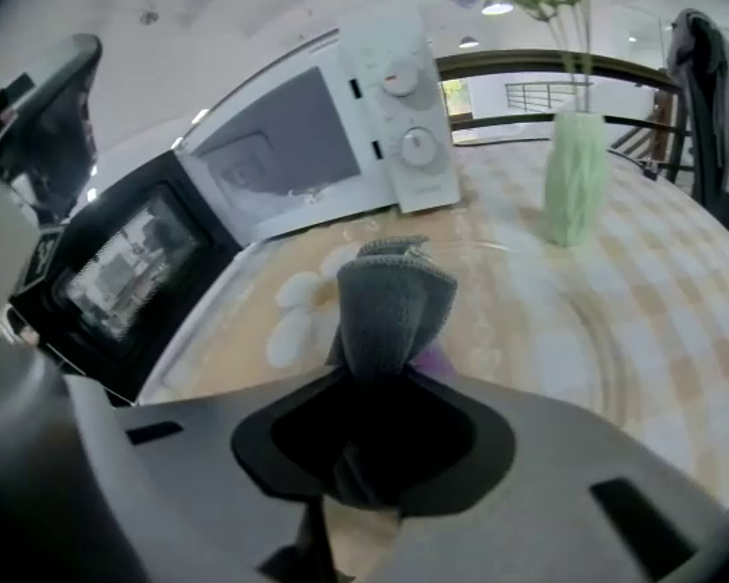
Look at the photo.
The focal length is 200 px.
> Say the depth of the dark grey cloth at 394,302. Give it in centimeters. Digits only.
8.8
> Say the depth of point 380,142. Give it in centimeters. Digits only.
21.1
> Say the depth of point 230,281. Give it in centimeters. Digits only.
34.3
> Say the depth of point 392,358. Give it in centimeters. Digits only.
9.5
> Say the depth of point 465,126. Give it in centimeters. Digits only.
51.9
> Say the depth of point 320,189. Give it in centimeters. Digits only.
29.5
